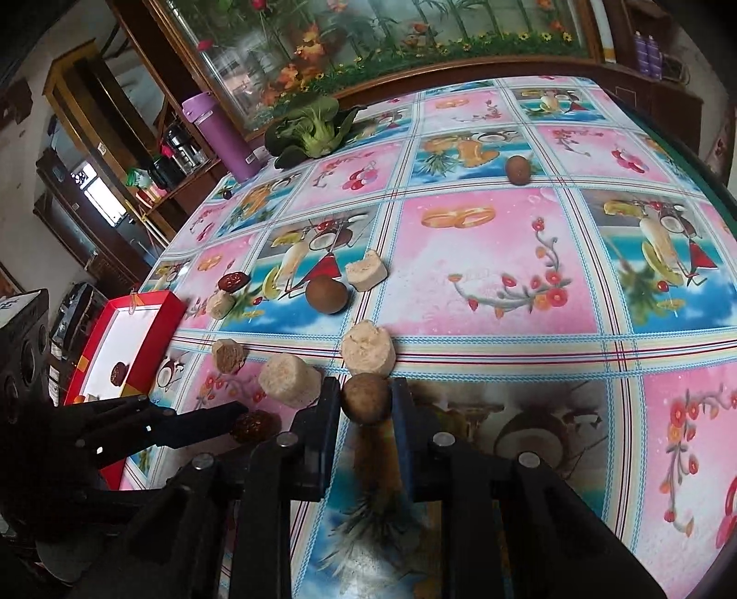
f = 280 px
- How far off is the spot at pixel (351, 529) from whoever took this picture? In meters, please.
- roughly 0.098 m
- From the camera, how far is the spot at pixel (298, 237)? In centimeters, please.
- roughly 25.1 cm
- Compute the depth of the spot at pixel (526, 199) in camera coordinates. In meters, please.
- roughly 0.171 m
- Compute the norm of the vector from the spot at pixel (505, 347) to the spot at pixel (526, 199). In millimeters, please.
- roughly 121 mm
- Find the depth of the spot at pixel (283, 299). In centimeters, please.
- roughly 20.7 cm
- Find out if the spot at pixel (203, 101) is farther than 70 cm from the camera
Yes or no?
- no
